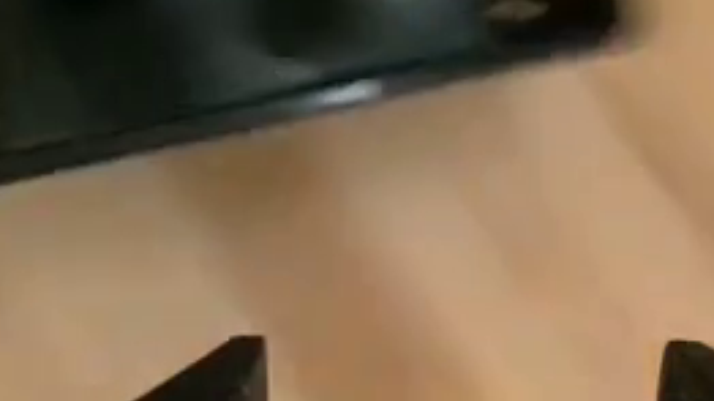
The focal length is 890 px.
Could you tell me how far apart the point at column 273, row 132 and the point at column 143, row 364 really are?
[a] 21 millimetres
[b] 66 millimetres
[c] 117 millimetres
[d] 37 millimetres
[b]
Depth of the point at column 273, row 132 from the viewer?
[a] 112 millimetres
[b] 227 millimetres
[b]
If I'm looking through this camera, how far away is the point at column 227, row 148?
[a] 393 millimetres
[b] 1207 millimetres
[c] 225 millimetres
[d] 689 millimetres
[c]
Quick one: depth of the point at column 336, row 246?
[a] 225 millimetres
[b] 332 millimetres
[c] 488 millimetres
[a]
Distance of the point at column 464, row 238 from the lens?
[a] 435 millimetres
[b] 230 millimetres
[b]
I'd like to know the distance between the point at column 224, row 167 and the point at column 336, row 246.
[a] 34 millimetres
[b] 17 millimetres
[a]
